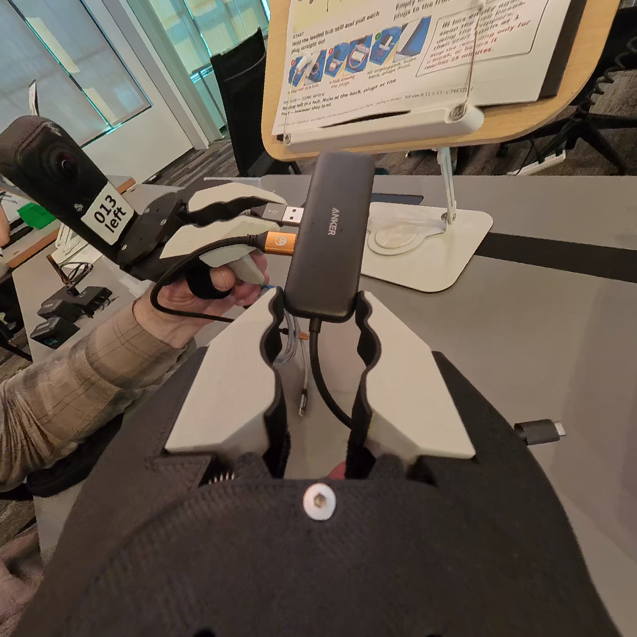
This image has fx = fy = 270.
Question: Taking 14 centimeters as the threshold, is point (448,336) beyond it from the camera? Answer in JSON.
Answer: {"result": true}

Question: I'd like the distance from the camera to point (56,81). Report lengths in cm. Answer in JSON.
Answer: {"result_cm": 340.3}

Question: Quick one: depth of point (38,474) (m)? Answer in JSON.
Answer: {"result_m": 0.344}

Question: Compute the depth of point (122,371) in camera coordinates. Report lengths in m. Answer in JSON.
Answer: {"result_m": 0.286}

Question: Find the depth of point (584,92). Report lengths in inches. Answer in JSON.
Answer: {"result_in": 44.0}

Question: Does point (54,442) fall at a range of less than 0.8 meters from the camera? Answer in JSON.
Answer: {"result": true}

